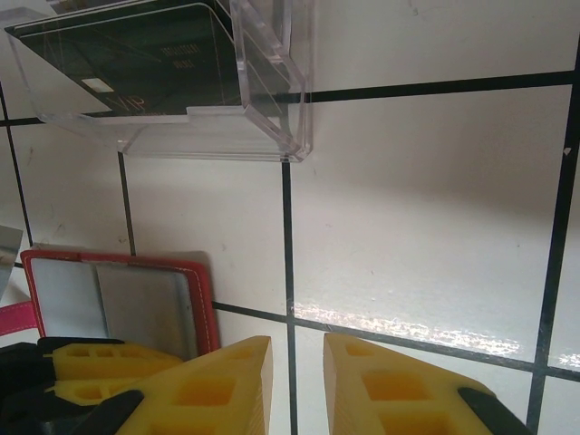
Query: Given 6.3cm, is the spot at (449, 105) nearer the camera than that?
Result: No.
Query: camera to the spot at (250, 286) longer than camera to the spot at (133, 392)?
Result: Yes.
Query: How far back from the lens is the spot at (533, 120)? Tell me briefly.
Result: I'd say 11.4cm.
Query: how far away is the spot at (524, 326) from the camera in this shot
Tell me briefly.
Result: I'd estimate 12.8cm.
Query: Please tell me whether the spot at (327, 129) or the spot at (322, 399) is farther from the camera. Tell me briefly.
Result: The farther one is the spot at (322, 399).
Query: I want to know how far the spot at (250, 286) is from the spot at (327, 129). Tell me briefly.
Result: Straight line: 8.4cm.
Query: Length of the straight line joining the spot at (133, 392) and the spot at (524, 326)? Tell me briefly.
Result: They're about 13.0cm apart.
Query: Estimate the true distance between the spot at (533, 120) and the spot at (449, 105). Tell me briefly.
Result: Roughly 2.6cm in a straight line.
